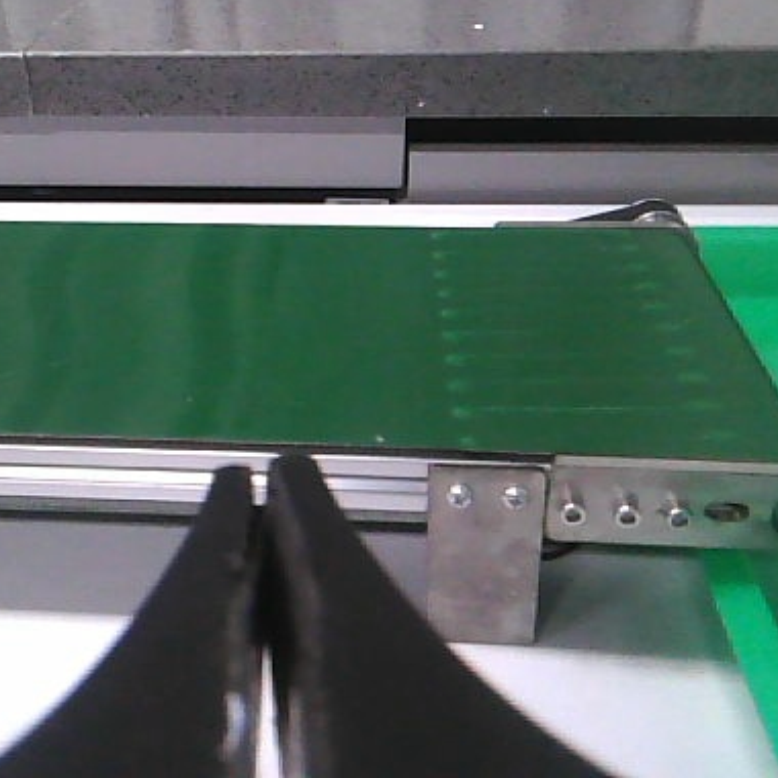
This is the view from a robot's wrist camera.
**Question:** Does the metal bracket at (x=482, y=506) surpass 2 in in width? (yes/no)
**Answer:** no

